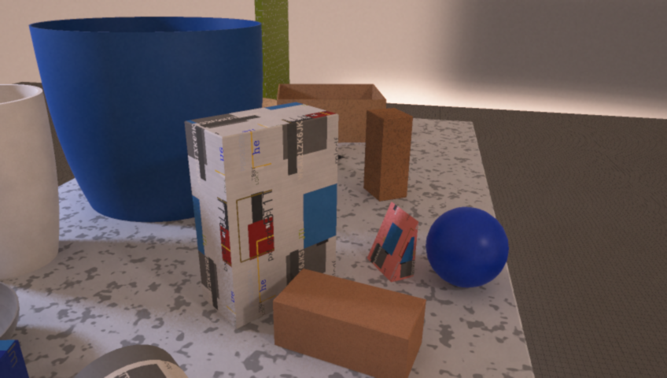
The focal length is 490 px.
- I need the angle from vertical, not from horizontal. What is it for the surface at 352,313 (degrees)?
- 90°.
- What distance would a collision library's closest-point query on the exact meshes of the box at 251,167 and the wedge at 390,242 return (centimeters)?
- 4.3 centimetres.
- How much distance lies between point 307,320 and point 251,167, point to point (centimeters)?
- 10.7 centimetres.
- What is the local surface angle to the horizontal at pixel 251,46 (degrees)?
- 90°.
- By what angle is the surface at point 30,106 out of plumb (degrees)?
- 0°.
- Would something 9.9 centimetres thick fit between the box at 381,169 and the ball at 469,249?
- Yes.
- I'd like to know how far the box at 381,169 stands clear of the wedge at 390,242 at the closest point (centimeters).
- 11.9 centimetres.
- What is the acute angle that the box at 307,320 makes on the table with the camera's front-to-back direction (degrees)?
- 67°.
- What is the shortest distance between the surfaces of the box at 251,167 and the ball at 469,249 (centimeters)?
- 7.6 centimetres.
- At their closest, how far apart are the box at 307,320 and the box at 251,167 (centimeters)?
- 1.3 centimetres.
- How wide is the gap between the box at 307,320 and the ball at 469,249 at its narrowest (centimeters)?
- 6.1 centimetres.
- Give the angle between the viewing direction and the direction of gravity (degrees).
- 67°.
